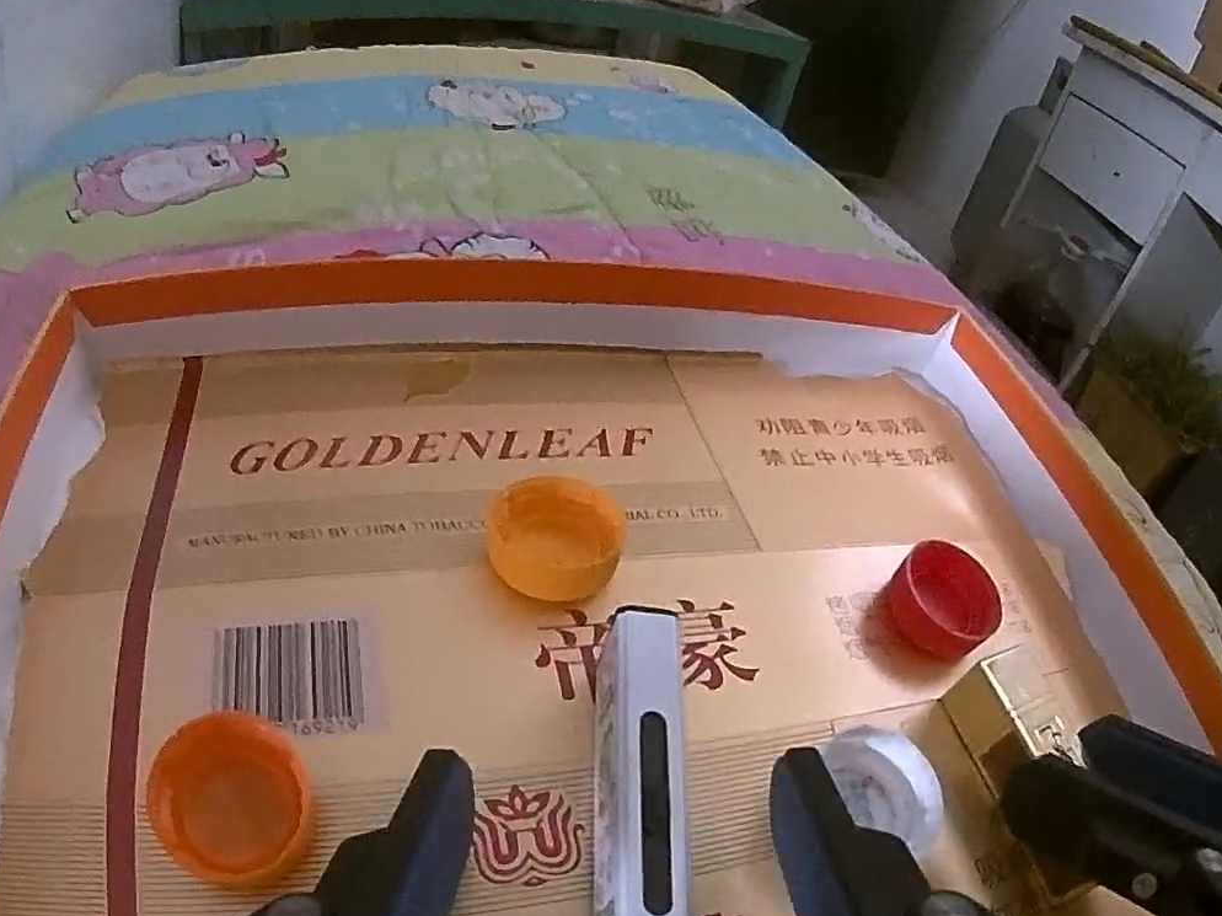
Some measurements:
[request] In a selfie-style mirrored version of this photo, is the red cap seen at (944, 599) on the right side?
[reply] no
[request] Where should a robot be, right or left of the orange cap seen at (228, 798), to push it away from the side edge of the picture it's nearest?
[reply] left
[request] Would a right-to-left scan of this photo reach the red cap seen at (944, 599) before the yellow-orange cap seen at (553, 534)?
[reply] yes
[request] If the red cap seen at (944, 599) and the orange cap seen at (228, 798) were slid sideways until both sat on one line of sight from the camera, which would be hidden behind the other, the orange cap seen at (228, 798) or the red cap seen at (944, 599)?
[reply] the red cap
